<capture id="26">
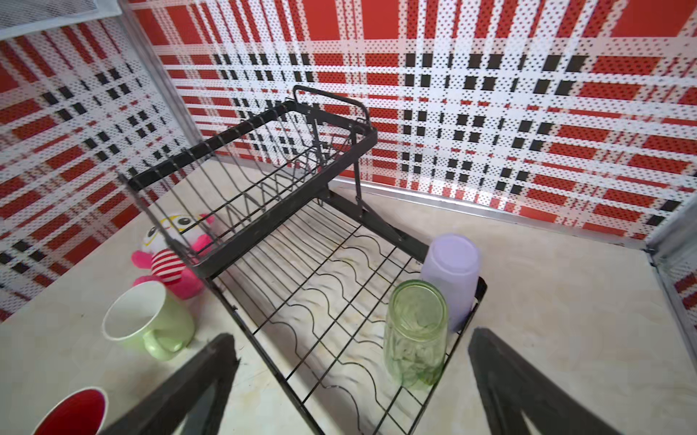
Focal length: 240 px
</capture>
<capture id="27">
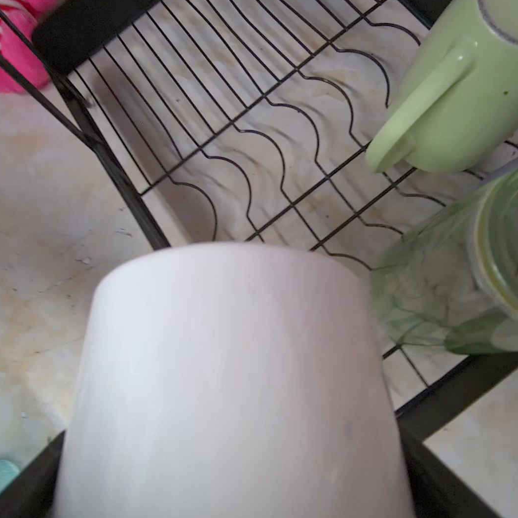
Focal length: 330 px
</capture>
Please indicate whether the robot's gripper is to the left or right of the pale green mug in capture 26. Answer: right
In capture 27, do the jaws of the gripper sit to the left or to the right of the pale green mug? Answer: left
